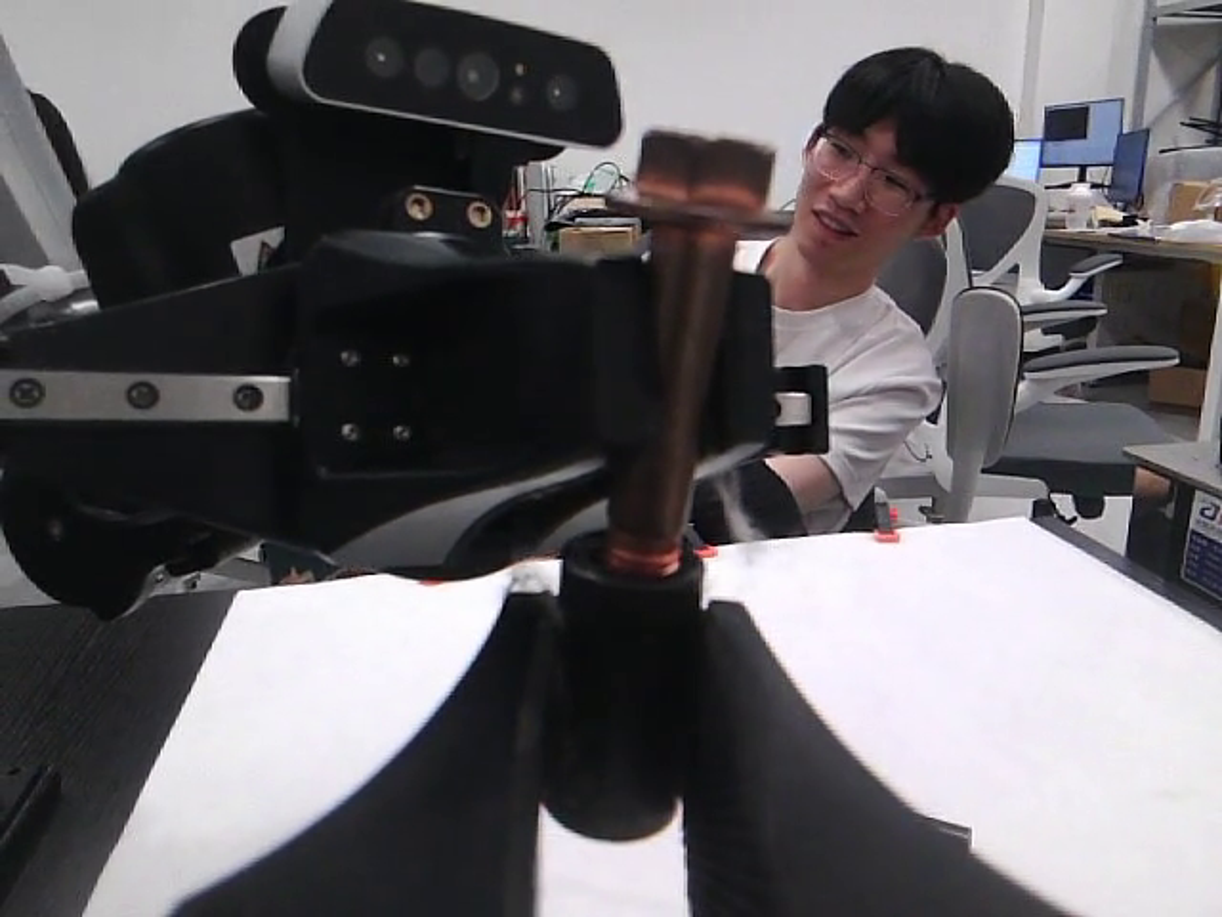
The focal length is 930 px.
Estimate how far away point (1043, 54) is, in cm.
440.1
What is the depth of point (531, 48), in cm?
17.3
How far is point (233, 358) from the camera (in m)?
0.135
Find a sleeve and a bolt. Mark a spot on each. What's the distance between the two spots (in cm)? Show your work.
Sleeve: pixel (881, 411), depth ≈ 90.2 cm
Bolt: pixel (27, 392), depth ≈ 12.8 cm
Gap in the image plane ≈ 33.2 cm
Depth gap = 90.2 - 12.8 = 77.4 cm
Distance = sqrt(gap in the image plane^2 + depth gap^2) = sqrt(33.2^2 + 77.4^2) = 84.2 cm
